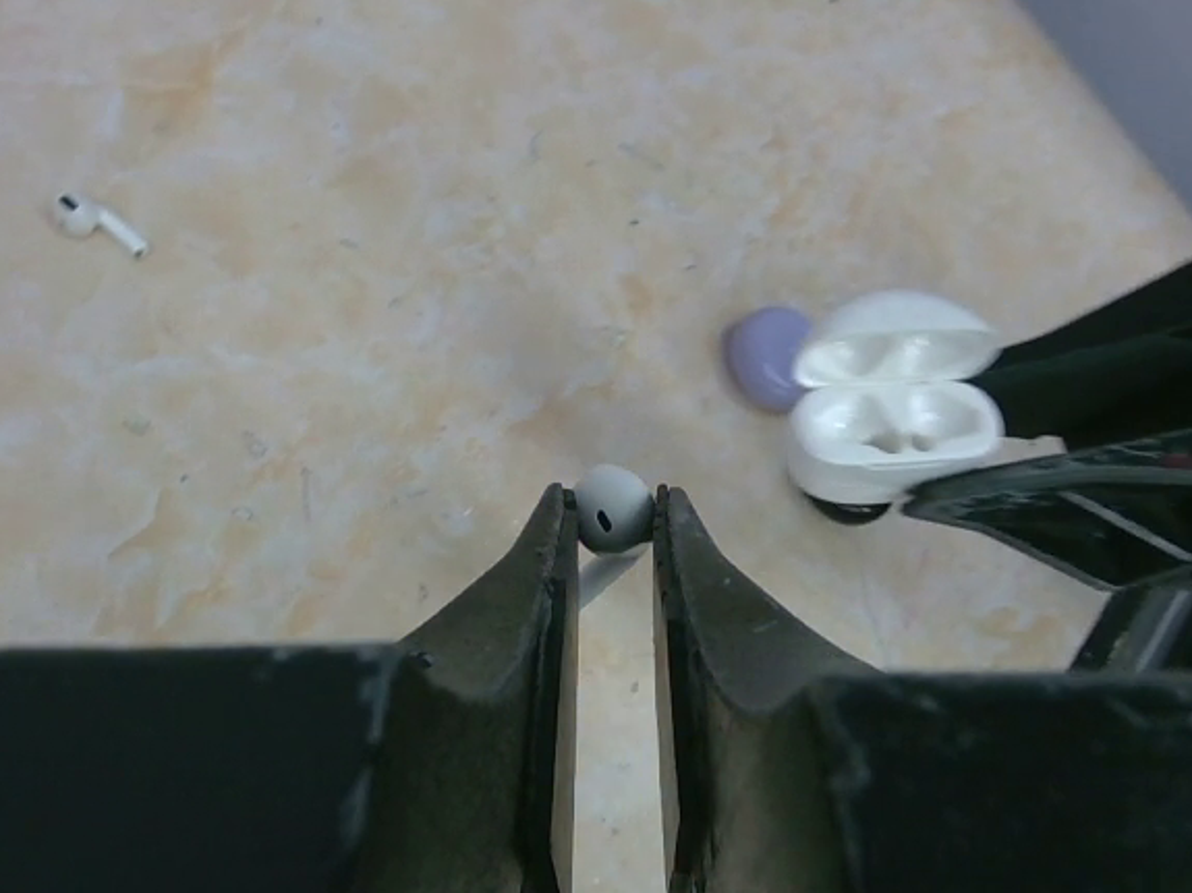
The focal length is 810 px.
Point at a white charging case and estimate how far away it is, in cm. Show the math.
Location: (884, 423)
Opposite edges: (895, 291), (895, 498)
Size in pixels = 498 - 291 = 207 px
Physical size ≈ 4.8 cm
Distance = focal length × physical size / size in pixels = 810 × 4.8 / 207 = 18.8 cm
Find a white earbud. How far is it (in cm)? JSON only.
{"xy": [77, 216], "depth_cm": 28.5}
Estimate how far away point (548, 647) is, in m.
0.082
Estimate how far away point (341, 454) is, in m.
0.300
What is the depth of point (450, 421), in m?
0.321
